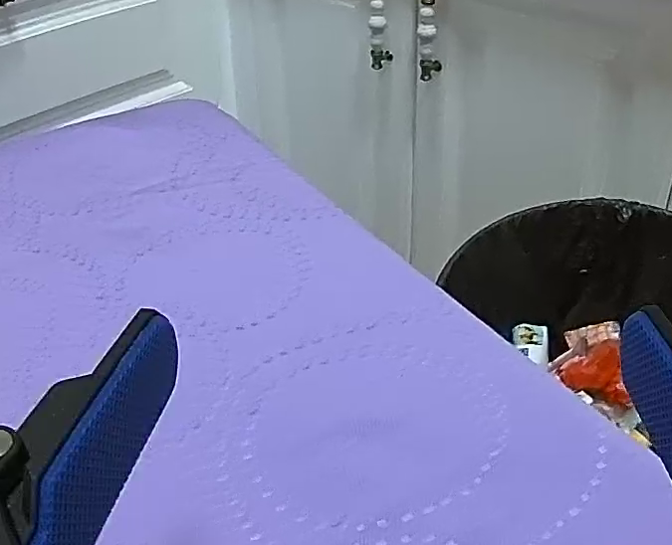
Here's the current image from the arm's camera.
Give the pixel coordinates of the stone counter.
stone counter not visible

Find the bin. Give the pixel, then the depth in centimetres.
x=628, y=287, 51.6 cm

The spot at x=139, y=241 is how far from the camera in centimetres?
35.9

